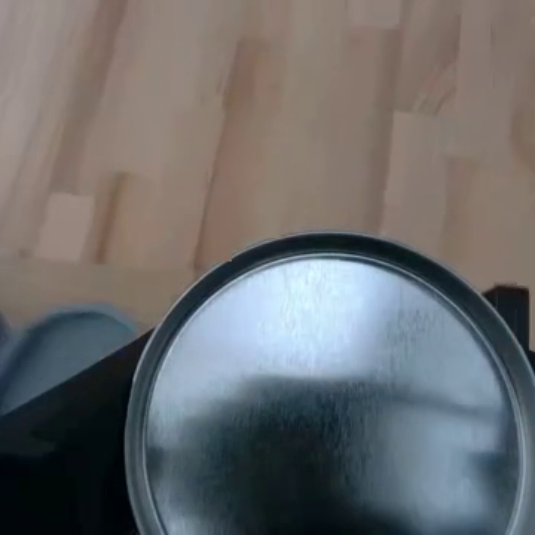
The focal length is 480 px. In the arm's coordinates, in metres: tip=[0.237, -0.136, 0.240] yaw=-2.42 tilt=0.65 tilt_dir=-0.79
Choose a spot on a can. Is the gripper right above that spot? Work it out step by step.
Can: at (335, 390)
Where the gripper would land: (327, 355)
Offset right in the picture ≈ 0.000 m
Offset up in the picture ≈ -0.009 m
Picture right, in the arm's axes = (cos(yaw), sin(yaw)) = (cos(-2.42), sin(-2.42)) = (-0.751, -0.661)
Picture up, in the arm's axes = (-sin(yaw), cos(yaw)) = (0.661, -0.751)
Move = offset right × picture right + offset up × picture up = 0.000 × (-0.751, -0.661) + (-0.009) × (0.661, -0.751) = (-0.006, 0.007) m
New position = tip + move = (0.237, -0.136) + (-0.006, 0.007) = (0.231, -0.129) m
Distance to move = √((-0.006)² + 0.007²) = 0.009 m
Lined up (within 0.02 m)? 0.009 < 0.02, so yes
